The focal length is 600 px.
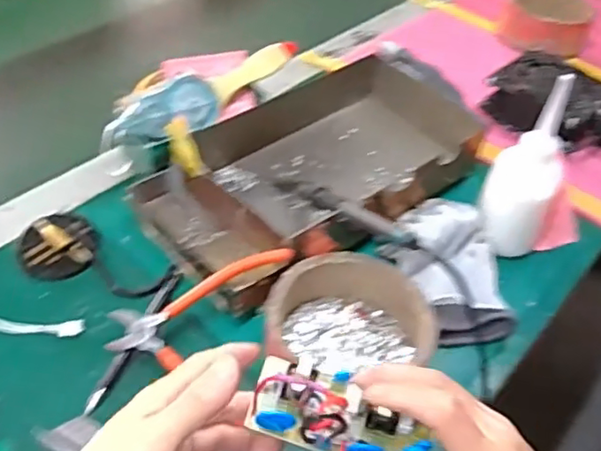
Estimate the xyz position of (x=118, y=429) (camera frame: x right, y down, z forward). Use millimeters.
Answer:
(-82, 93, 274)

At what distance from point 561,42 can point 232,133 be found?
502 mm

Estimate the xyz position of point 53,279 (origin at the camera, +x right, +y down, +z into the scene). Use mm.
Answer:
(-212, 47, 520)

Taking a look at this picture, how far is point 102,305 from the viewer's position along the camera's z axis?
0.50 metres

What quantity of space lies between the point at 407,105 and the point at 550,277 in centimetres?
24.4

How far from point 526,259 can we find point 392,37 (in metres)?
0.43

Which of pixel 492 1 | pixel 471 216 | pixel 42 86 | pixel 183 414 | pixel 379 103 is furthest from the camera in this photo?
pixel 492 1

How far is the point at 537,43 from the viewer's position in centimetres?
83.5

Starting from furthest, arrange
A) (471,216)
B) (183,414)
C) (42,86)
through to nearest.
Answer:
(42,86) → (471,216) → (183,414)

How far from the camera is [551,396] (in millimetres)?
1407

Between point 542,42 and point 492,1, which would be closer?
point 542,42

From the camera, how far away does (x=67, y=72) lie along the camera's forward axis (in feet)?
2.62

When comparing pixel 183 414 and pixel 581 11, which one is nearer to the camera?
pixel 183 414

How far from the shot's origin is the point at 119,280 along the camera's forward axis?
516mm

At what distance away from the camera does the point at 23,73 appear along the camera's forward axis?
77.7 cm

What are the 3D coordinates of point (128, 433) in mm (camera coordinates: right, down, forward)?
(-77, 93, 270)

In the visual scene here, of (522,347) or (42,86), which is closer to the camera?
(522,347)

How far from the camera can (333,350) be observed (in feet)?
1.55

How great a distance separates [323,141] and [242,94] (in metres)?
0.10

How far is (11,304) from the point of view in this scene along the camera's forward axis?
49.1cm

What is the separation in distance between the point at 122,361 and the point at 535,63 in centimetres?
59.1

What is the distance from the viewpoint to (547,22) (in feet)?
2.75

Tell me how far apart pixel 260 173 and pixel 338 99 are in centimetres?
15.4
